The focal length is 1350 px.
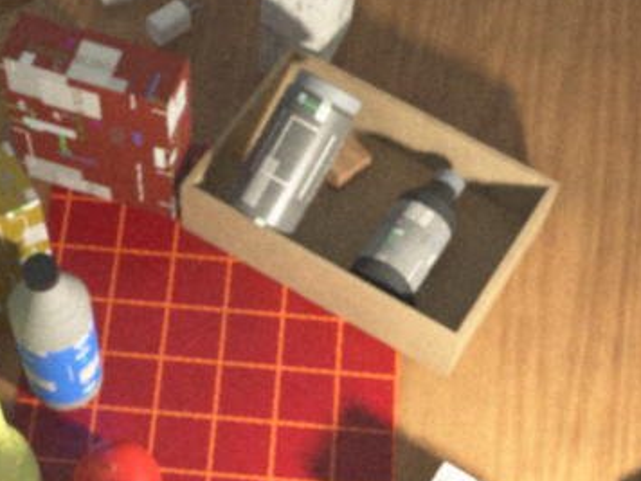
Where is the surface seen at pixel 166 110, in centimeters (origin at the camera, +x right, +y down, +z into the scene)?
(-13.5, -11.4, 118.1)

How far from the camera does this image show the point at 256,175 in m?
1.248

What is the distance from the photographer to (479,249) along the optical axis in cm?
134.6

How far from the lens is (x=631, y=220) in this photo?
1379 mm

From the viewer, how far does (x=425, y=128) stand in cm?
134.0

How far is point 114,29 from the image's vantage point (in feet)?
4.768

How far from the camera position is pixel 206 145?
1.388 metres

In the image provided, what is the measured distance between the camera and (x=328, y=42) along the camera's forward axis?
55.15 inches

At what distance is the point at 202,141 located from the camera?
4.562 ft

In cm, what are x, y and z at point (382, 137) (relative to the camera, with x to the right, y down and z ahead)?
(6.3, -10.5, 139.2)

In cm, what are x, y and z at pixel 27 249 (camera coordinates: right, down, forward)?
(-26.0, 0.8, 118.2)

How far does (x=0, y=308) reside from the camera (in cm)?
124.2
